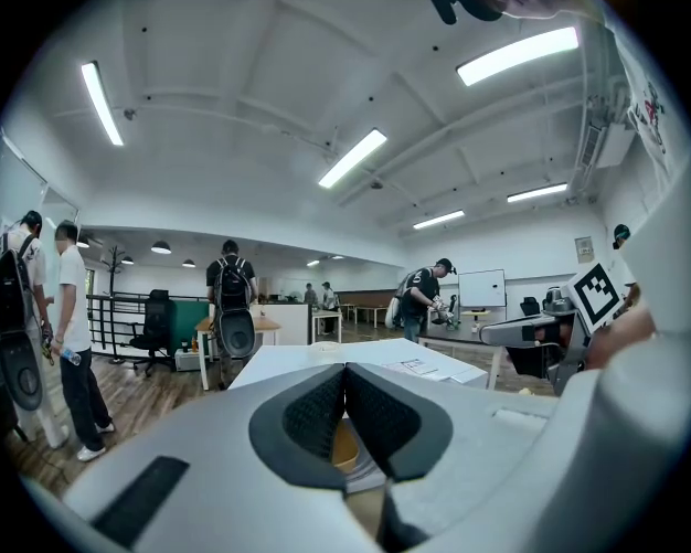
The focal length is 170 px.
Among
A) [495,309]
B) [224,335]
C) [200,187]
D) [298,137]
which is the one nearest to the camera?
[224,335]

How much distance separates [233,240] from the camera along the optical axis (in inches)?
111.53

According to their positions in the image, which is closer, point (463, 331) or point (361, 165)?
point (463, 331)

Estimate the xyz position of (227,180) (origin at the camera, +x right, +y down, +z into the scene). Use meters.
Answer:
(-2.266, -1.870, 2.573)

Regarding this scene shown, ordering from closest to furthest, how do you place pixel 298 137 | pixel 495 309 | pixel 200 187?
pixel 298 137
pixel 200 187
pixel 495 309

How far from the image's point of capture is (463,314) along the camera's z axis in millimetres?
3738

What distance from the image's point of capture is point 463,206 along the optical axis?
151.45 inches

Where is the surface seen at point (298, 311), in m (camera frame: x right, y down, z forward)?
(-0.961, 0.725, 3.303)

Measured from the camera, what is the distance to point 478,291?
3977mm

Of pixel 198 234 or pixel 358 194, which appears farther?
pixel 358 194

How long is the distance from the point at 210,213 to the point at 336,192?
2825 mm

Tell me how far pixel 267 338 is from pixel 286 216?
244.2 cm

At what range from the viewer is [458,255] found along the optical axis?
4.542 m

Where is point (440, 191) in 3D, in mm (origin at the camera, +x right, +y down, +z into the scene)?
(2346, -2100, 3532)

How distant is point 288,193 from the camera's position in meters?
3.351

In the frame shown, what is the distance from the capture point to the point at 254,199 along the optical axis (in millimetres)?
2901

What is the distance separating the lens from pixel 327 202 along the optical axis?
12.992 ft

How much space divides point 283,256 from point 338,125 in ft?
12.458

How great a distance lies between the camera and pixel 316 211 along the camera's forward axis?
3.747 m

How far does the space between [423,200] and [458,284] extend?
2663 millimetres

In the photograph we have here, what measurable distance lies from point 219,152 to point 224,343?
3500 mm

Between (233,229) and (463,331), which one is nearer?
(463,331)

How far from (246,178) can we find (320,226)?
191.2 centimetres
